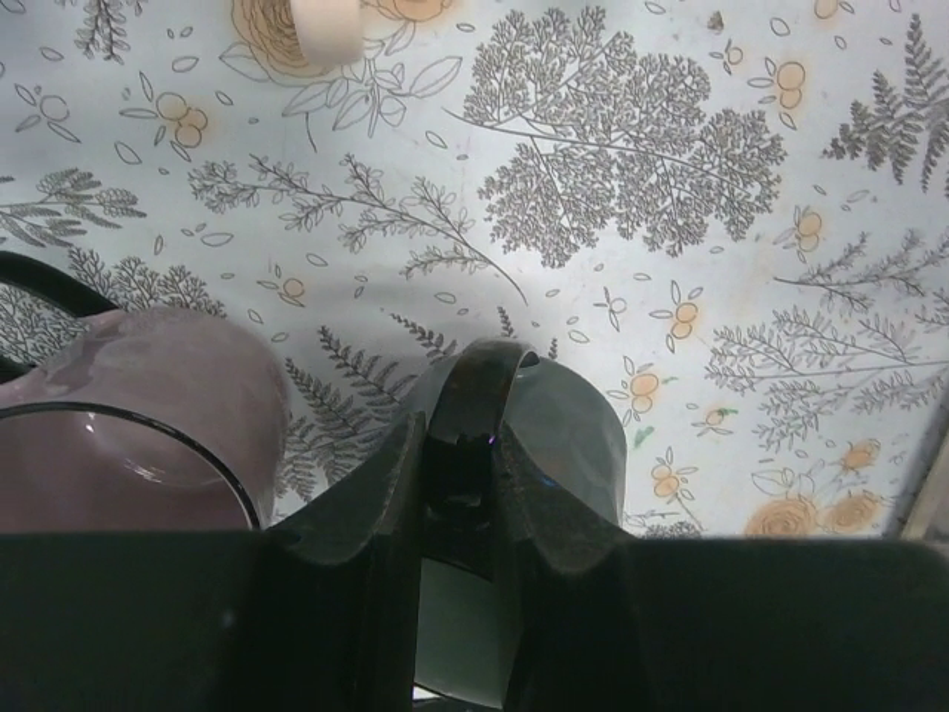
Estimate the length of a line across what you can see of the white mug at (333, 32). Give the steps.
True size ~ 1.4 cm
Endpoints: (297, 32), (362, 32)
Size in pixels = 362 - 297 = 65 px
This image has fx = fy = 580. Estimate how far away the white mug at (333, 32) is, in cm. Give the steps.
Distance from the camera = focal length * true size / size in pixels = 580 * 1.4 / 65 = 12.5 cm
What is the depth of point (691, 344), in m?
0.256
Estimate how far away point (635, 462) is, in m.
0.278
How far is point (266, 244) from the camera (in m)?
0.215
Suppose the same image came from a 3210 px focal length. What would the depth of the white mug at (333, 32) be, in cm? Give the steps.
Distance from the camera = focal length * true size / size in pixels = 3210 * 1.4 / 65 = 69.1 cm
